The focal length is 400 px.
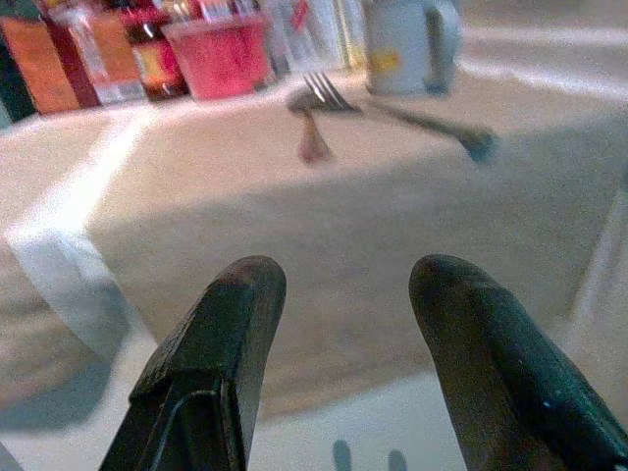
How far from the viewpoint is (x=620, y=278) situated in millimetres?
317

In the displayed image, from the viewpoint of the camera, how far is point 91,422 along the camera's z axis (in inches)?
11.10

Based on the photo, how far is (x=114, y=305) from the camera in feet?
0.76

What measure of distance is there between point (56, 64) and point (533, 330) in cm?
64.7

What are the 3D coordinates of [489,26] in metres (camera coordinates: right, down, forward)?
(0.174, -0.205, 0.387)

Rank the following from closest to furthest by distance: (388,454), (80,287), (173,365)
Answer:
(173,365), (80,287), (388,454)

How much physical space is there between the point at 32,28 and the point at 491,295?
64.7 centimetres

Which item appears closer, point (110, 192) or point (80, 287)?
point (80, 287)

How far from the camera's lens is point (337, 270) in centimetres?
25.1

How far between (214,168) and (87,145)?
18.8 cm

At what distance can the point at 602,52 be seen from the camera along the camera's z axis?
27.4 cm

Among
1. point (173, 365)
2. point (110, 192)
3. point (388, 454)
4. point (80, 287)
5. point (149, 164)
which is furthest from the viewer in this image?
point (388, 454)

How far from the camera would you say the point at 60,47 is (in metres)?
0.52

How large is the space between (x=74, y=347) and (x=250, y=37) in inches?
14.23

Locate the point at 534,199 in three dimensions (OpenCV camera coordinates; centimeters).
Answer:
(14.4, -2.2, 25.5)

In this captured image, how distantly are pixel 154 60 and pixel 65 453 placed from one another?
0.44 m

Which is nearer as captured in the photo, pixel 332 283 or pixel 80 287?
pixel 80 287

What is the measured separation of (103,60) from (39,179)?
0.32m

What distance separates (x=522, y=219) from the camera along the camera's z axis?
26.2cm

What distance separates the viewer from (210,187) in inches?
8.89

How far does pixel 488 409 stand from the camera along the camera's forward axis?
6.5 centimetres

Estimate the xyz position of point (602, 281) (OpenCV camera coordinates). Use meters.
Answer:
(0.240, 0.040, 0.323)

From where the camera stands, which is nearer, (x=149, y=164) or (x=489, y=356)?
(x=489, y=356)
